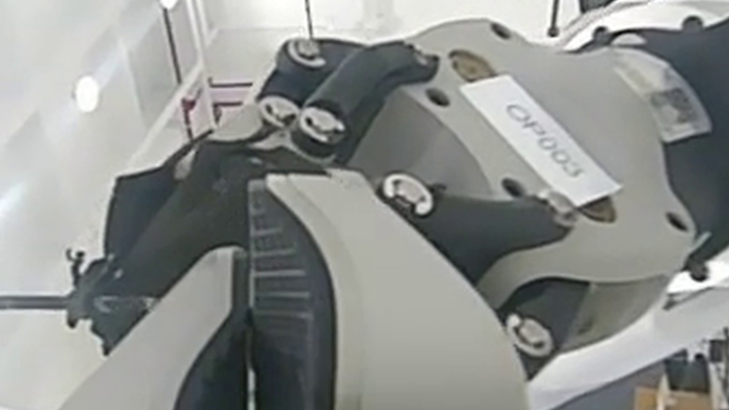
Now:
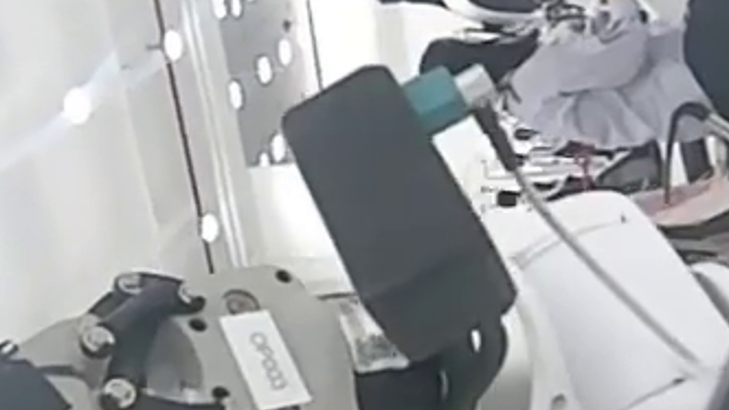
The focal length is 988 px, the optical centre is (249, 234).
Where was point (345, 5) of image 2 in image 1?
out of view
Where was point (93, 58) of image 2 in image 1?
out of view
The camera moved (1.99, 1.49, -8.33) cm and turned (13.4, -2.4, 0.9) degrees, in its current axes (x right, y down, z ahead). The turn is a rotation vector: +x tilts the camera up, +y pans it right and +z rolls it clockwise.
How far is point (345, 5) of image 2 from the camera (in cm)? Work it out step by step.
Match in image 1: out of view, so can't triangulate
Depth ≈ 702.1 cm
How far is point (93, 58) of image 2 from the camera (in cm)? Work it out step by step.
Match in image 1: out of view, so can't triangulate
Depth ≈ 691.2 cm
